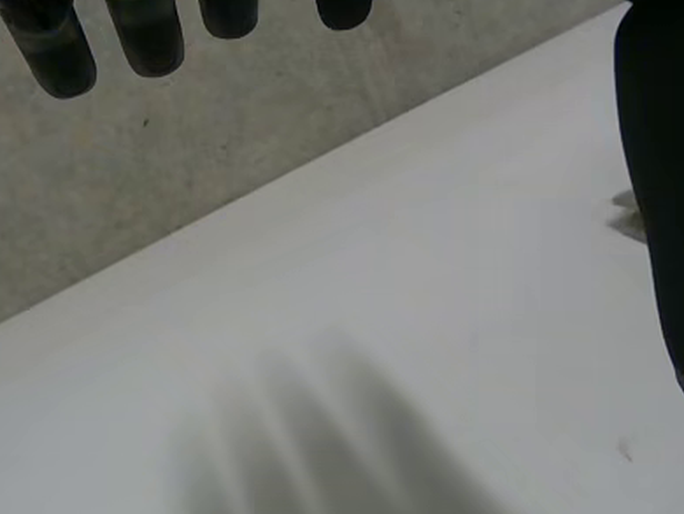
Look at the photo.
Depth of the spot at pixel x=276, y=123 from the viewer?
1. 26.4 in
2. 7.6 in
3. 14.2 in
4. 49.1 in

1. 26.4 in

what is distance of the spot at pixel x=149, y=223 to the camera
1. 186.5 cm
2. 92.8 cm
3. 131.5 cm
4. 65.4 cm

4. 65.4 cm

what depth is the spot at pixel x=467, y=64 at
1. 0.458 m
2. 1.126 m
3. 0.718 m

3. 0.718 m

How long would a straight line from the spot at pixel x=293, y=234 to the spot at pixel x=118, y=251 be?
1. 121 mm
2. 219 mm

2. 219 mm

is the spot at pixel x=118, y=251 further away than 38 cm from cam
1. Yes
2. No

1. Yes

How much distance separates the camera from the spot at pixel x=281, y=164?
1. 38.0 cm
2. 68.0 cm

2. 68.0 cm

